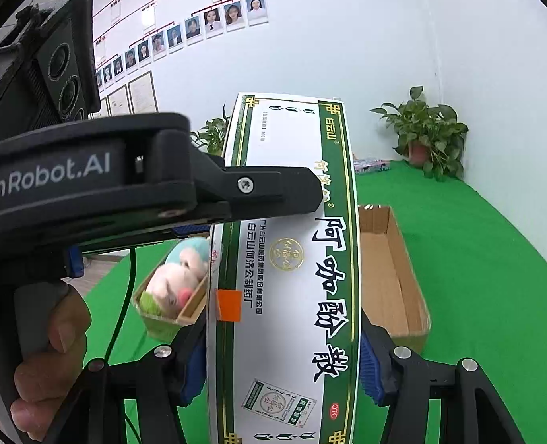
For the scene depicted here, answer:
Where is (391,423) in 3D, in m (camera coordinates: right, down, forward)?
(0.032, 0.054, 0.044)

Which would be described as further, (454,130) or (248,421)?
(454,130)

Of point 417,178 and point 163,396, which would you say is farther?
point 417,178

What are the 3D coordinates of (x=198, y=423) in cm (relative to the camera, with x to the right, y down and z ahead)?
(-10.5, 26.9, 23.8)

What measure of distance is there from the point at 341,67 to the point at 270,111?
46.70 inches

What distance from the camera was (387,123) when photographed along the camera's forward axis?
1199 millimetres

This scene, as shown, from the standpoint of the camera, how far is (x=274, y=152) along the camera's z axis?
4.97 inches

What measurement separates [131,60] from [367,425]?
2.489 meters

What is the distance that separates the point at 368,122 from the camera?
3.975 ft

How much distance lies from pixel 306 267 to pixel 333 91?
4.047ft

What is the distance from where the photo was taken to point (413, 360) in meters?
0.067

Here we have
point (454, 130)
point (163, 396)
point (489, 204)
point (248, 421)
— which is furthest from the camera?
point (454, 130)

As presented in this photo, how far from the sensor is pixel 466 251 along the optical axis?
0.463m

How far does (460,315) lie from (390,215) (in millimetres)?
290

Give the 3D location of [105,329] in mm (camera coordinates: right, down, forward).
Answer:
(-375, 227, 411)

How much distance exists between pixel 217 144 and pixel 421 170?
43.63 inches

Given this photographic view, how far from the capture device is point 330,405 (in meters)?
0.085

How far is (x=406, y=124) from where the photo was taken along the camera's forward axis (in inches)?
41.41

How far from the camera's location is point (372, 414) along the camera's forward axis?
22.0 centimetres

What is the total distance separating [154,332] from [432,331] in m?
0.476

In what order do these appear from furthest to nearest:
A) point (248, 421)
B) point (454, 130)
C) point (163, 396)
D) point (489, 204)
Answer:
1. point (454, 130)
2. point (489, 204)
3. point (248, 421)
4. point (163, 396)

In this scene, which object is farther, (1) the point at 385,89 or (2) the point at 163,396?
(1) the point at 385,89

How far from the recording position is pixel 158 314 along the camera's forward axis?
0.352m
